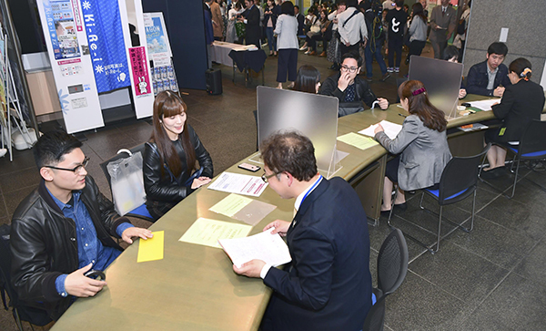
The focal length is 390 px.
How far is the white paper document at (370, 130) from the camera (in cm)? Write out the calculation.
Endpoints: (358, 131), (397, 135)
Real size ≈ 34.0 cm
Size in the image = √((397 − 358)² + (135 − 131)²) = 39 px
Distance from the camera = focal length × real size ÷ size in the image = 390 × 34.0 ÷ 39 = 340.0 cm
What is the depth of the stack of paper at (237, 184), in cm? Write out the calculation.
Endpoints: (212, 179), (266, 187)
Real size ≈ 35.4 cm
Size in the image = √((266 − 212)² + (187 − 179)²) = 55 px
Distance from the camera = focal length × real size ÷ size in the image = 390 × 35.4 ÷ 55 = 251.0 cm
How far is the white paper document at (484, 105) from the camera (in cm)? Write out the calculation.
Endpoints: (468, 103), (500, 99)
Real size ≈ 33.8 cm
Size in the image = √((500 − 468)² + (103 − 99)²) = 32 px
Distance from the camera = focal length × real size ÷ size in the image = 390 × 33.8 ÷ 32 = 411.9 cm
